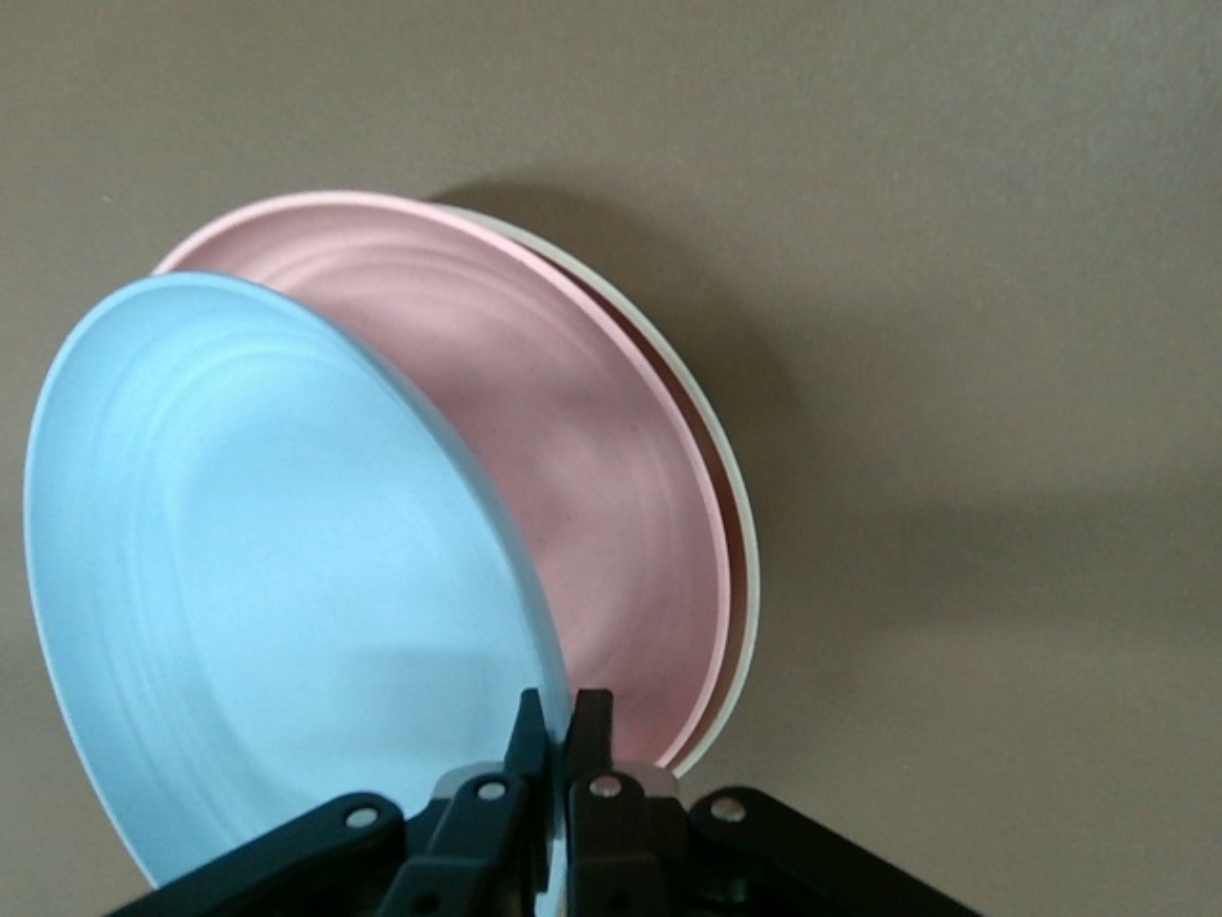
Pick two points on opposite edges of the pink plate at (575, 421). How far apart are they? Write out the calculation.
Actual span ≈ 17.7 cm
Edge pixels: (298, 195), (743, 665)
Span in pixels = √((743 − 298)² + (665 − 195)²) = 647 px
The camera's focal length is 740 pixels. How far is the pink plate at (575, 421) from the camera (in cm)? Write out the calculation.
Distance = focal length × actual span ÷ span in pixels = 740 × 17.7 ÷ 647 = 20.2 cm
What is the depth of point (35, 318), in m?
0.288
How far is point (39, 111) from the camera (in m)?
0.254
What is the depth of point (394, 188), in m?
0.218
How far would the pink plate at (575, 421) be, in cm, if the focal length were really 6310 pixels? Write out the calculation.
Distance = focal length × actual span ÷ span in pixels = 6310 × 17.7 ÷ 647 = 172.6 cm
